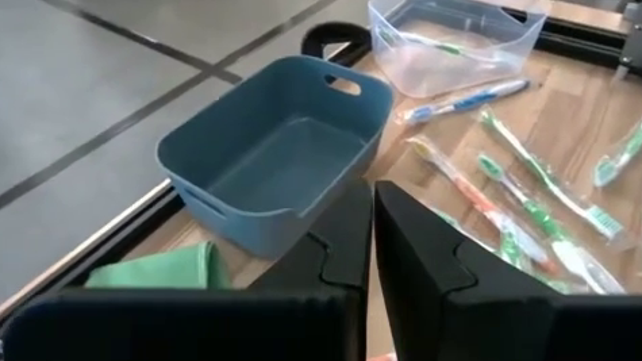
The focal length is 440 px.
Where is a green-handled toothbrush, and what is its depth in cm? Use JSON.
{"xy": [592, 214], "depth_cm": 38.5}
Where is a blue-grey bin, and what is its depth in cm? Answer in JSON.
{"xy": [260, 160], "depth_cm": 45.9}
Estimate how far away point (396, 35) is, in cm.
52.2
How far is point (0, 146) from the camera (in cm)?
180.1
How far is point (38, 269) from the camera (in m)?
1.342
